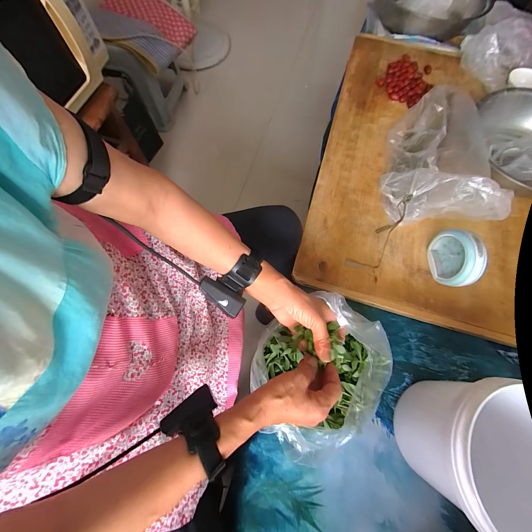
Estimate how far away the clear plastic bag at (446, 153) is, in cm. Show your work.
Endpoints: (444, 85), (444, 217)
Real size ≈ 30.0 cm
Apparent size = 217 − 85 = 132 px
Focal length ≈ 250 px
Distance from the camera = focal length × real size / apparent size = 250 × 30.0 / 132 = 56.8 cm
